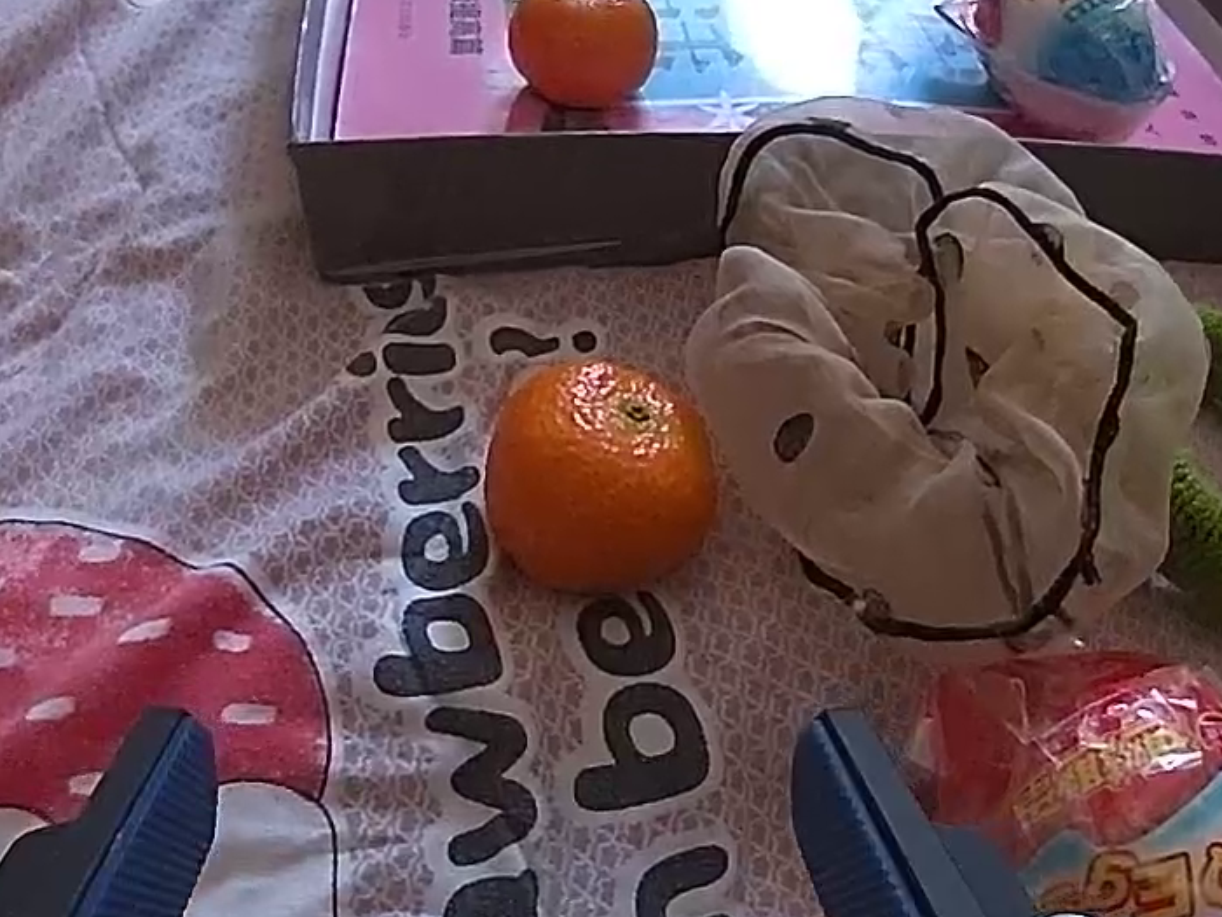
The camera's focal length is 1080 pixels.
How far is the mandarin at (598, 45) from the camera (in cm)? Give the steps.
True size ≈ 3.8 cm
Edge pixels: (507, 27), (656, 57)
Size in pixels = √((656 - 507)² + (57 - 27)²) = 152 px
Depth = focal length × true size / size in pixels = 1080 × 3.8 / 152 = 27.0 cm
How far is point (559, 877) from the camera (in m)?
0.159
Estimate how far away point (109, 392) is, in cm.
21.4
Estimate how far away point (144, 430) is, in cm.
20.8
